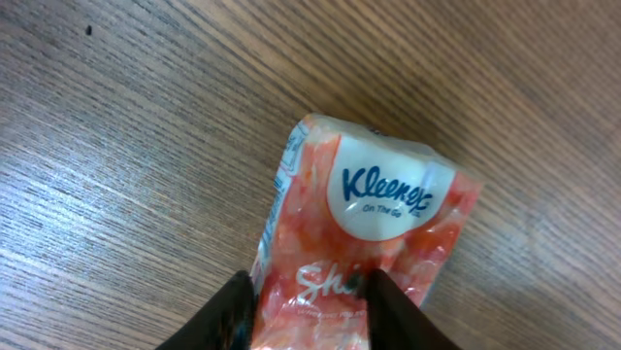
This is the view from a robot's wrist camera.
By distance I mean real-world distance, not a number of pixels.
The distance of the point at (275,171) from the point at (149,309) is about 7cm.
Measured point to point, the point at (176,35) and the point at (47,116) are 5cm apart.
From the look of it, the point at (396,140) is 10cm from the camera.
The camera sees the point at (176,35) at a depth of 9cm.
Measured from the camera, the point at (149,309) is 12cm away.
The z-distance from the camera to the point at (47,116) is 9cm.
